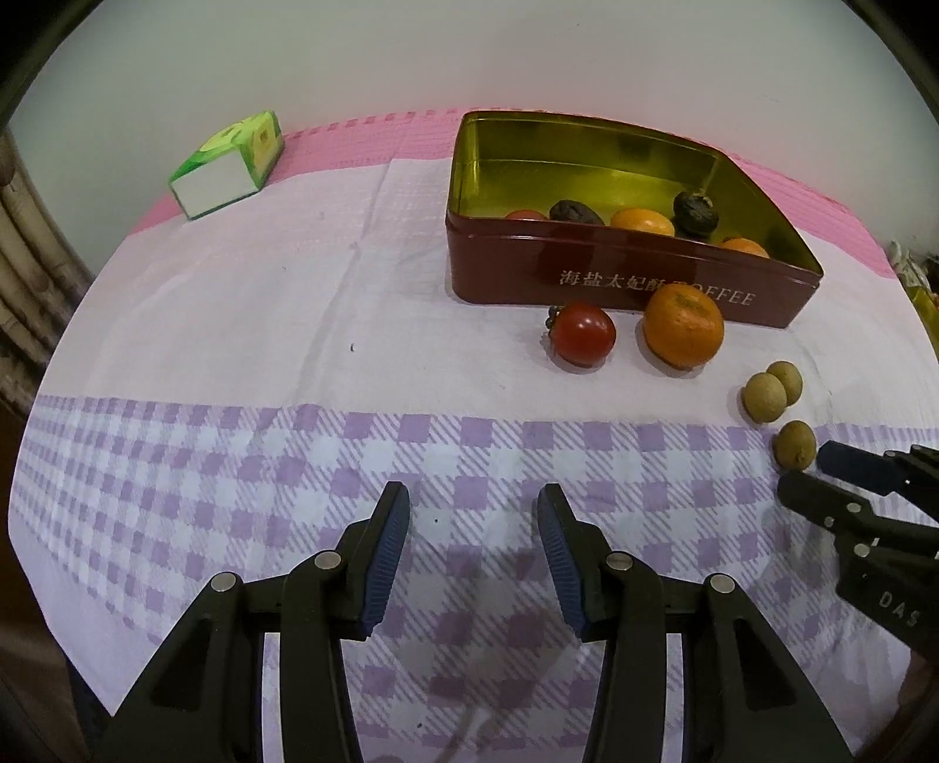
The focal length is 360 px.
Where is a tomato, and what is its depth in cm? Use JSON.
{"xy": [581, 332], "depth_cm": 14.5}
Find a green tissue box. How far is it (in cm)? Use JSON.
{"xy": [236, 160], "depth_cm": 23.6}
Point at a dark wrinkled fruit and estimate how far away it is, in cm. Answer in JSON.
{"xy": [568, 210], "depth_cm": 16.7}
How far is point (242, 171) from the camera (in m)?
0.248
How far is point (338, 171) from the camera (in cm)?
27.2
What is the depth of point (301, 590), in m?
0.063
